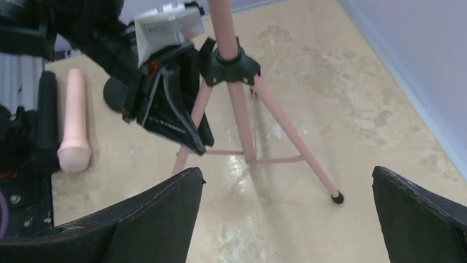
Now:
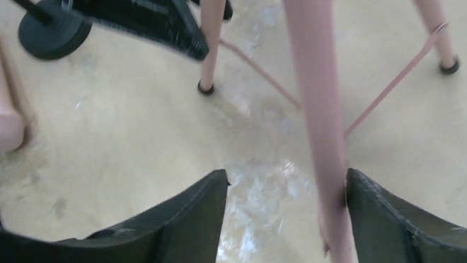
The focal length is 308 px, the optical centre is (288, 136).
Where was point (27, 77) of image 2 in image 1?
[100, 121]
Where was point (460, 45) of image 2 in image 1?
hidden
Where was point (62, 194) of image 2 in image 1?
hidden
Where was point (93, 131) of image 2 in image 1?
[137, 174]
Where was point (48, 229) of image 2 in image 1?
hidden
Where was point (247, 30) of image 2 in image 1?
[262, 136]
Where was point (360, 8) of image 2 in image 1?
[338, 145]
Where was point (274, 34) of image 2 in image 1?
[279, 145]
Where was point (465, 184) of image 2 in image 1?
out of view
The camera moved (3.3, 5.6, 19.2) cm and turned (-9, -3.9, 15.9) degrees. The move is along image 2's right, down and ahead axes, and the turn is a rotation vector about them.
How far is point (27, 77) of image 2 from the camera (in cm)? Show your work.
Match in image 1: (100, 121)
Lens distortion: small
Without the rotation = (100, 121) rotated by (9, 3.9, -15.9) degrees = (123, 122)
Shift in x = 123 - 27 = 96 px
Pixels from centre = 123 - 288 = -165 px
Depth = (focal length * move right - pixels from centre * move ahead) / shift = (308 * 3.3 - (-165) * 19.2) / 96 = (1016.4 - (-3168)) / 96 = 4184.4 / 96 = 43.6 cm
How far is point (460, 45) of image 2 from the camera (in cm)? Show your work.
Match in image 1: hidden, so can't triangulate
Estimated depth: about 35.5 cm
